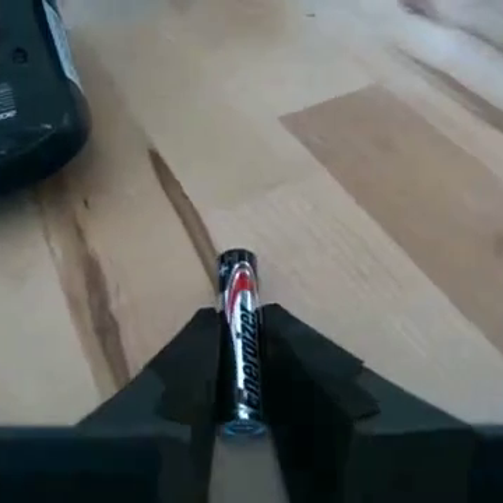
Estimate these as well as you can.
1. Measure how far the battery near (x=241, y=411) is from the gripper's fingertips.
approx 1.0 inches
